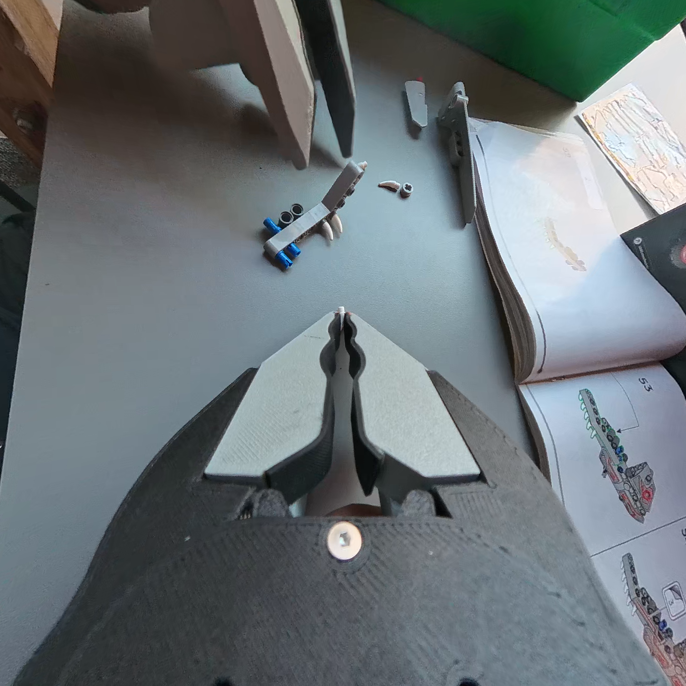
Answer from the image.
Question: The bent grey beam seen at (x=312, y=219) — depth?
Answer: roughly 0.156 m

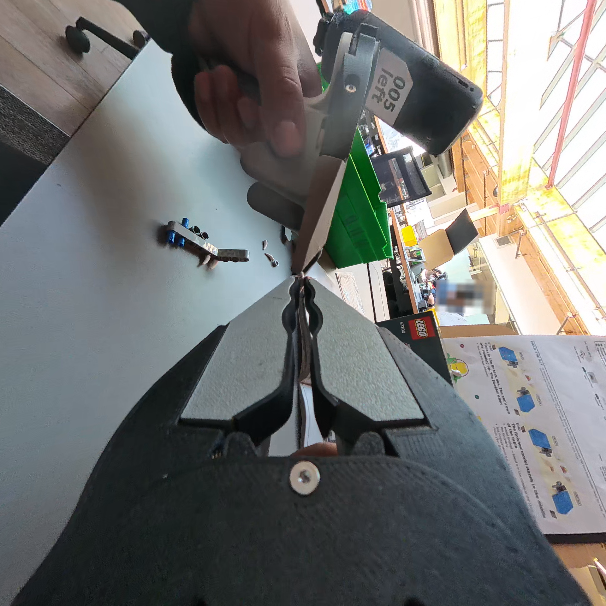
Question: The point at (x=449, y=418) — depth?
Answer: roughly 0.065 m

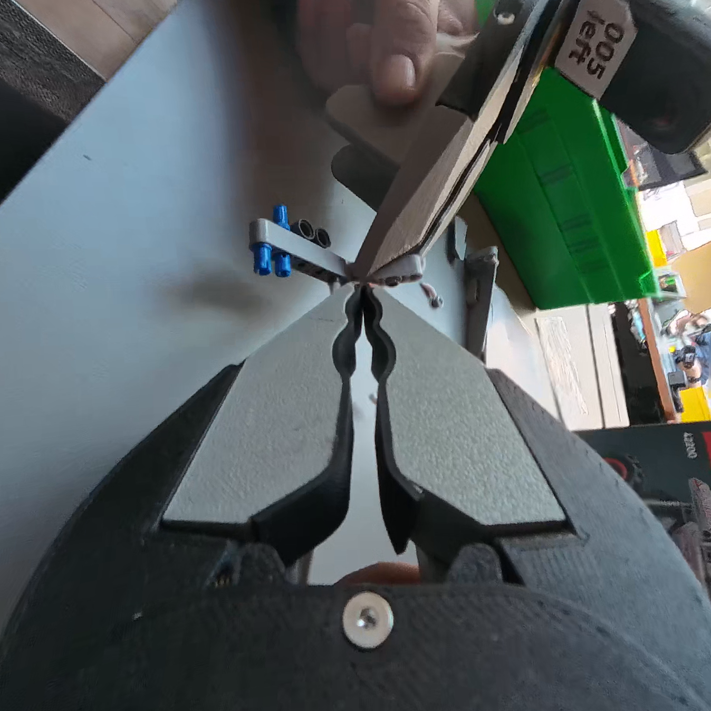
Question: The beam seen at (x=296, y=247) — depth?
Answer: roughly 0.130 m

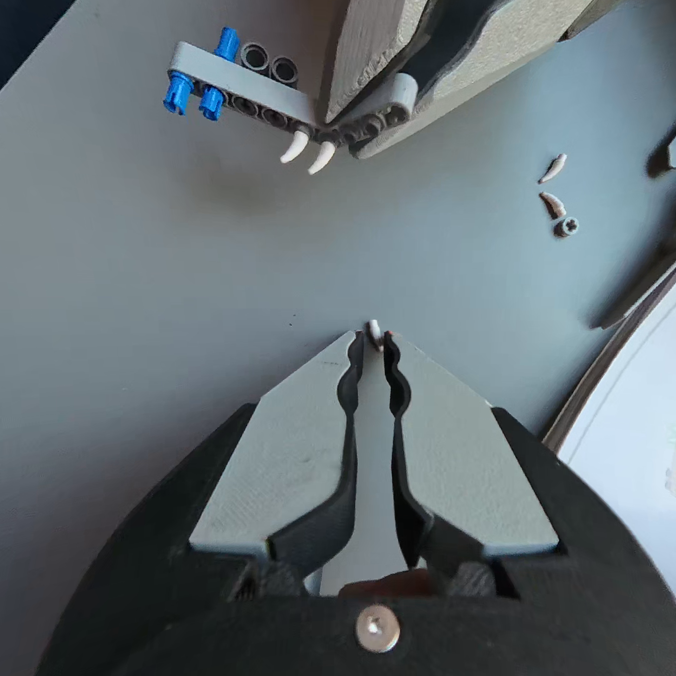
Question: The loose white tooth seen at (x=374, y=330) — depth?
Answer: roughly 0.153 m

